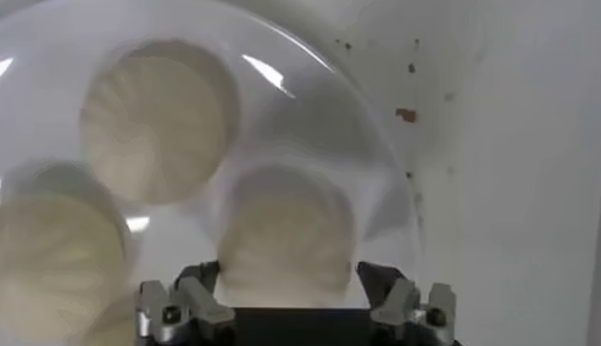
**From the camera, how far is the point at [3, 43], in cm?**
The depth is 19.6 centimeters.

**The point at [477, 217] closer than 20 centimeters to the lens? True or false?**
false

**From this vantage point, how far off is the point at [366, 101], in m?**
Looks like 0.238 meters.

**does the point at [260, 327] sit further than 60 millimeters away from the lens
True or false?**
true

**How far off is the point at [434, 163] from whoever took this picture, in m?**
Looks like 0.271 meters.

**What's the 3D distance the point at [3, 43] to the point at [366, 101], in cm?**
My estimate is 19.9 centimeters.

